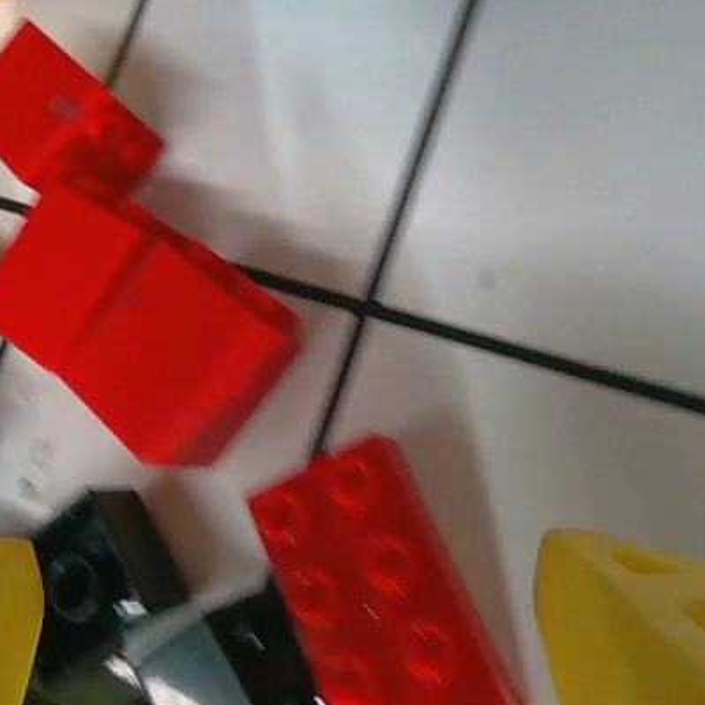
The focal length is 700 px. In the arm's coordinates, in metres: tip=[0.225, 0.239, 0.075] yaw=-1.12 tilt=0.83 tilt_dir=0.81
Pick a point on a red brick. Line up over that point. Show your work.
Red brick: pixel (386, 592)
Where the gripper would land: (364, 559)
Error right in the image ~ 0.003 m
Error up in the image ~ -0.006 m
Image right, in the arm's axes = (cos(yaw), sin(yaw)) = (cos(-1.12), sin(-1.12)) = (0.436, -0.900)
Image up, in the arm's axes = (-sin(yaw), cos(yaw)) = (0.900, 0.436)
Move = error right * image right + error up * image up = 0.003 * (0.436, -0.900) + (-0.006) * (0.900, 0.436) = (-0.004, -0.005) m
Goal = tip + move = (0.225, 0.239) + (-0.004, -0.005) = (0.221, 0.234) m
Length of the move = sqrt((-0.004)**2 + (-0.005)**2) = 0.006 m
Lined up already (within 0.02 m)? 0.006 < 0.02, so yes
